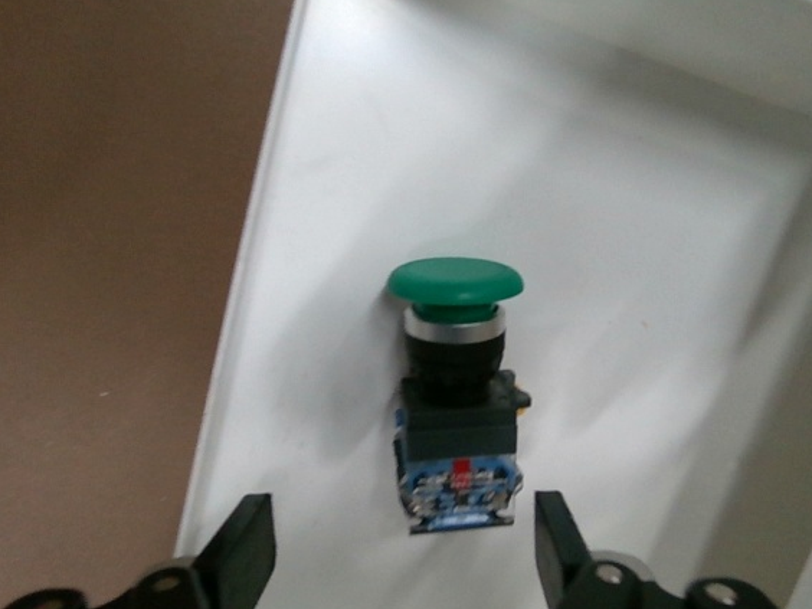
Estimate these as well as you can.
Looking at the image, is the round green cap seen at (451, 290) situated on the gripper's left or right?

Right for the round green cap seen at (451, 290).

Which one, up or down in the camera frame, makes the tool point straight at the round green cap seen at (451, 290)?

It's up.

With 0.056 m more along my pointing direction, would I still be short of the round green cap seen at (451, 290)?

No.

